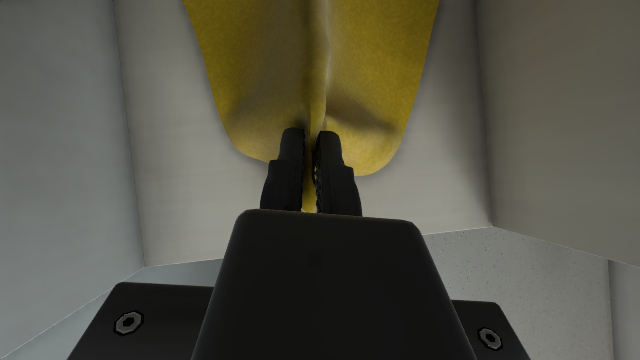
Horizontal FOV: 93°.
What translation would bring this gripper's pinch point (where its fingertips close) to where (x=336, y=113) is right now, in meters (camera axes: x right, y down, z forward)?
(0.016, -0.021, 0.023)

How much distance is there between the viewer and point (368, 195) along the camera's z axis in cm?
25.1

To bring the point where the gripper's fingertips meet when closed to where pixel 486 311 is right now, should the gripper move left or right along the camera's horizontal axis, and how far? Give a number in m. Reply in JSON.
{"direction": "right", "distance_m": 0.041}

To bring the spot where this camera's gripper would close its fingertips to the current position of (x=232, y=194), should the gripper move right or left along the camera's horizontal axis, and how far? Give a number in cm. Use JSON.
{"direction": "left", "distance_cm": 6.4}

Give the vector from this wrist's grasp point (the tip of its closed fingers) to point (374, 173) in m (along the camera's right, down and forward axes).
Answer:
(0.050, 0.015, 0.084)

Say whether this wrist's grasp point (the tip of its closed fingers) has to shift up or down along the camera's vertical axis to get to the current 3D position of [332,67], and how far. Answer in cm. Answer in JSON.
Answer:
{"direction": "up", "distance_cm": 6.0}

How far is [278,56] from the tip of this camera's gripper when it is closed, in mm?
66

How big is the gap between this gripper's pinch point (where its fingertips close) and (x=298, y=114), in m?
0.018

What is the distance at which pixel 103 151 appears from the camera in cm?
20.2

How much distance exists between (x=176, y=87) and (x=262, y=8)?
0.089 meters

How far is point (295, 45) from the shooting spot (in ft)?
0.572

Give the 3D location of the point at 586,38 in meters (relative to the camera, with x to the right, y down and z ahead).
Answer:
(0.143, -0.076, 0.164)

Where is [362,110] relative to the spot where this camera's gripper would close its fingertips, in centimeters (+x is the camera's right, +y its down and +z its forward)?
(3.7, -3.1, 5.8)

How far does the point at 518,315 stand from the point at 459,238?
0.774ft

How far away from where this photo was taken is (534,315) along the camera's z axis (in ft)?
2.355

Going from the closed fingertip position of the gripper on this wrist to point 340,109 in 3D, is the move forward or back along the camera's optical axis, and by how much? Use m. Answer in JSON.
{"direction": "forward", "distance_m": 0.034}

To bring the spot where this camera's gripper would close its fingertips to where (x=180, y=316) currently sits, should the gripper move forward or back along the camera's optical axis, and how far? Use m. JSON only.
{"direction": "back", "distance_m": 0.112}

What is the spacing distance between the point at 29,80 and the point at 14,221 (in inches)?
2.73

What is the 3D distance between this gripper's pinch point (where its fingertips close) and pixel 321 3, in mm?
95

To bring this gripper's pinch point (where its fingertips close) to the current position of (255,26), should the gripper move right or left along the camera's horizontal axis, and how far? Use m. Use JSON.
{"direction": "left", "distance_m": 0.043}
